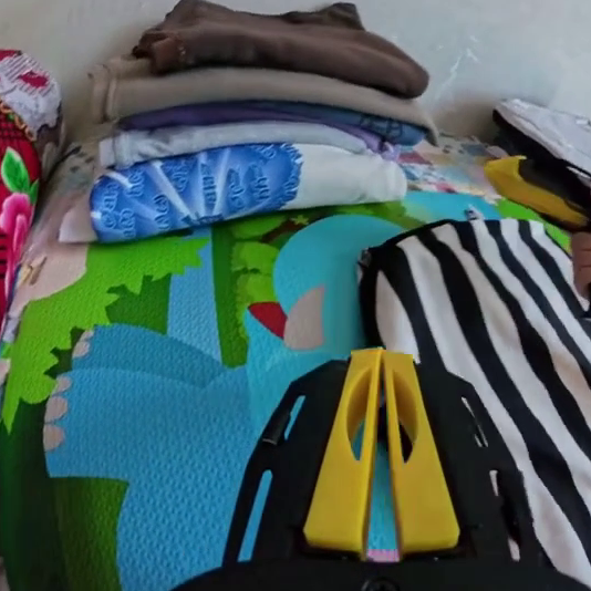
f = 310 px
<question>How much further from the lens than pixel 506,255 is pixel 556,113?</question>
<answer>208 mm</answer>
<question>Work out which of pixel 562,351 and pixel 178,578 is closer to the camera.</question>
<answer>Pixel 178,578</answer>
<question>Report the depth value at pixel 516,352.</question>
<answer>265 mm</answer>
<question>Report the depth value at pixel 505,87.</question>
<answer>640 mm</answer>
<question>Give the depth of pixel 476,185 relative to the camera.</question>
<answer>568 mm</answer>
<question>From pixel 505,87, how far is pixel 516,352?</question>
<answer>823 mm</answer>
<question>What's the straight distance from pixel 562,351 over to pixel 476,185?</question>
<answer>434 mm</answer>
